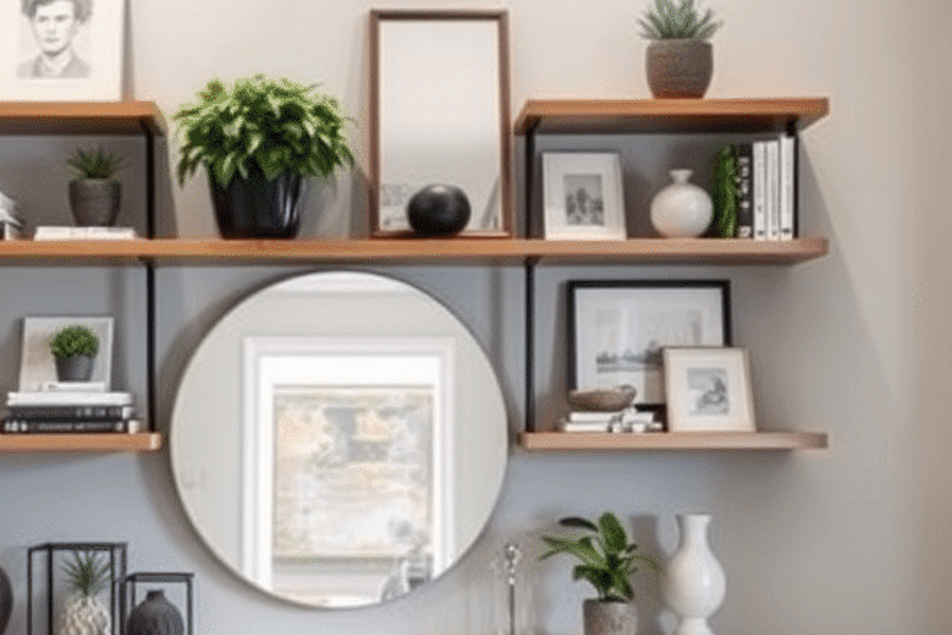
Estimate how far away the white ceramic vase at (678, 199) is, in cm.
344.5
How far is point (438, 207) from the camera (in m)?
3.406
